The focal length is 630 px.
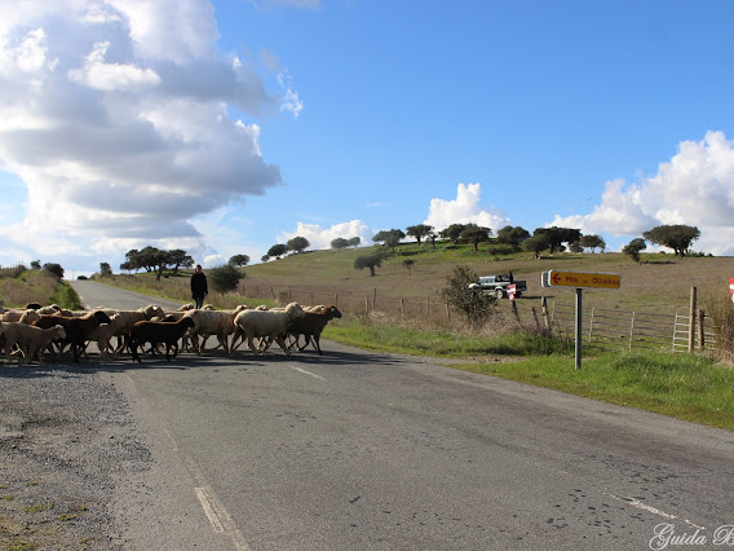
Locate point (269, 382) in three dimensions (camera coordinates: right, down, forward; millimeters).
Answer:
(-2002, 2191, 12925)

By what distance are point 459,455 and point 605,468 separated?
168 cm

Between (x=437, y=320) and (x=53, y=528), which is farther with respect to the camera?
(x=437, y=320)

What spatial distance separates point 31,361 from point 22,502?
1025cm

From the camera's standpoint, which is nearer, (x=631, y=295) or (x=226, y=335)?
(x=226, y=335)

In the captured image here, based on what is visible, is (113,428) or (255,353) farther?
(255,353)

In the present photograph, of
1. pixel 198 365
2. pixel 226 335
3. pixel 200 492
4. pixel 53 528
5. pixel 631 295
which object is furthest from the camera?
pixel 631 295

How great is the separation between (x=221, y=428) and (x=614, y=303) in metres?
39.3

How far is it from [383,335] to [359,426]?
49.6 feet

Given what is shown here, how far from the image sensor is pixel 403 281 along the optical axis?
7915cm

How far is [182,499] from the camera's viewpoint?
5887 mm

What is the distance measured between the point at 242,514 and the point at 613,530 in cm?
320

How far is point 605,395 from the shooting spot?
1311 centimetres

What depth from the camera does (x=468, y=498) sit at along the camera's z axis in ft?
19.9

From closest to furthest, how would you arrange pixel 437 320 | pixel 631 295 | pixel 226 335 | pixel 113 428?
pixel 113 428, pixel 226 335, pixel 437 320, pixel 631 295

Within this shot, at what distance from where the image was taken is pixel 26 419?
29.0 ft

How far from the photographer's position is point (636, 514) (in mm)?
5812

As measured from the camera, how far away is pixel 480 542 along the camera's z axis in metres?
5.04

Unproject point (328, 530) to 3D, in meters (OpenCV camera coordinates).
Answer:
(-0.32, 2.12, 5.22)

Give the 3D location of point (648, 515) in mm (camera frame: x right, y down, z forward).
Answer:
(2571, 2194, 5785)

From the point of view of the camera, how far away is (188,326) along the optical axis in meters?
17.1

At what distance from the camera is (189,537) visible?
5049 millimetres

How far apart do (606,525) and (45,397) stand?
8922mm
